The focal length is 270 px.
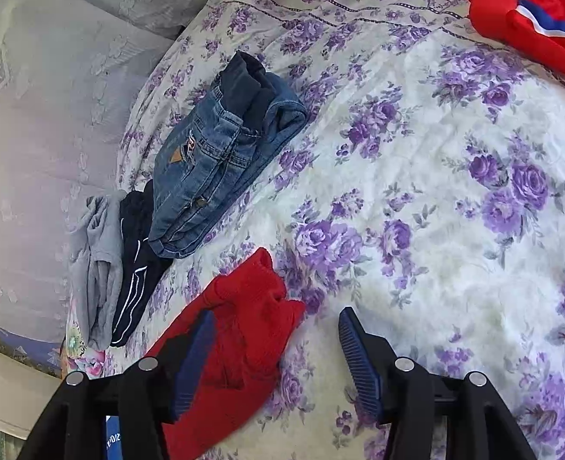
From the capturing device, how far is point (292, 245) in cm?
17.7

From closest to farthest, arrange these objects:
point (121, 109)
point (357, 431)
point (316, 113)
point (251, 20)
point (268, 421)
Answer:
point (357, 431), point (268, 421), point (316, 113), point (251, 20), point (121, 109)

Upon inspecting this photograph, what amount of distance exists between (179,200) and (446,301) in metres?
0.24

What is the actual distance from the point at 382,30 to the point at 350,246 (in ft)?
0.70

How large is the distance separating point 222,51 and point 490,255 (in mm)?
444

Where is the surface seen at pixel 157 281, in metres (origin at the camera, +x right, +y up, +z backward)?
(-0.177, -0.072, -0.342)

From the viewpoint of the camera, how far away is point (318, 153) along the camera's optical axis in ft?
0.63

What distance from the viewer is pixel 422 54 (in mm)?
143

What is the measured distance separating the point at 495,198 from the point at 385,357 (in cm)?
8.2

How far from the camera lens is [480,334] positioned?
0.240ft

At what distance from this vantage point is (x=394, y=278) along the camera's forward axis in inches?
4.46

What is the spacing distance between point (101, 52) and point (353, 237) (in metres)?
0.62

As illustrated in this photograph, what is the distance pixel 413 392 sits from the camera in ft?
0.19

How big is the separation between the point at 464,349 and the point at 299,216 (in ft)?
0.43

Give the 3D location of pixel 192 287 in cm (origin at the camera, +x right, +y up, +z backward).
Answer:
(-9.3, -5.9, -26.1)

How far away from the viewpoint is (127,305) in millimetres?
344

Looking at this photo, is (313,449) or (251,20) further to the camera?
(251,20)

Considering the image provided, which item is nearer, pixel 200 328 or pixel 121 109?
pixel 200 328

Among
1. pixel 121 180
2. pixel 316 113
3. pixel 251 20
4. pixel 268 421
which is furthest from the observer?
pixel 121 180

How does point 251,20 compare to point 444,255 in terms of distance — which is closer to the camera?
point 444,255

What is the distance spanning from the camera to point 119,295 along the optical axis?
333 mm

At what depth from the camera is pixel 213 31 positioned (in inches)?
14.36

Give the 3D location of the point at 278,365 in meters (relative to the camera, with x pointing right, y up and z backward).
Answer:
(-0.002, -0.081, -0.143)
